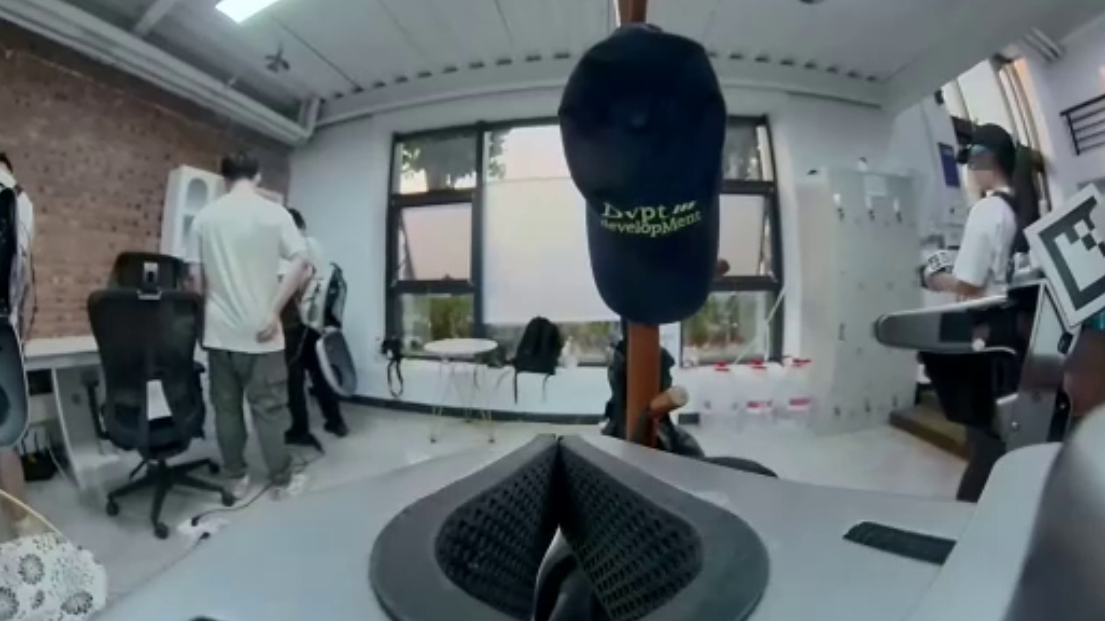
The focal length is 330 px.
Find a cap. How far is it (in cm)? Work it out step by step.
Location: (642, 169)
Edges: (571, 174), (722, 174)
Apparent size = 722 − 571 = 151 px
Real size ≈ 12.8 cm
Distance from the camera = focal length × real size / apparent size = 330 × 12.8 / 151 = 28.0 cm
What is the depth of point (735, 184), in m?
2.517
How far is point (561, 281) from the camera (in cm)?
264.6
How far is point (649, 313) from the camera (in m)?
0.297
